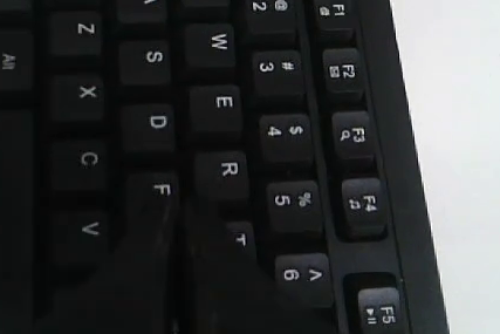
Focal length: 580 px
Query: For a student exercise: find the displacement, in the gripper frame, from the fingertips to the keyboard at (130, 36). I need it in centimeters. Number only. Positive means right and down and forward.
Result: [-1.2, -3.5, 6.2]
